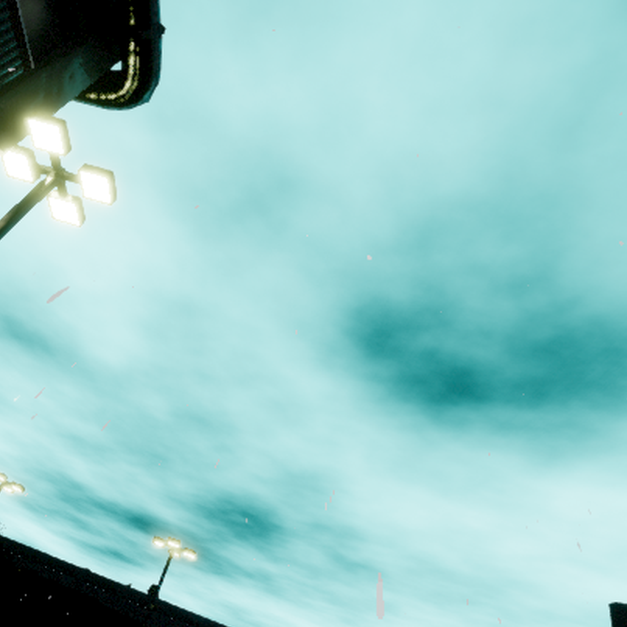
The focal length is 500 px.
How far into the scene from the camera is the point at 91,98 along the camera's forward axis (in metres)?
11.9

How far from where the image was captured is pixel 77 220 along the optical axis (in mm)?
10095

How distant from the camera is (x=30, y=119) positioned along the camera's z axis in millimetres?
8389

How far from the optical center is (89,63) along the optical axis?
10370 mm

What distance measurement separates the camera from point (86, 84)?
413 inches

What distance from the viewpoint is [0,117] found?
820 centimetres
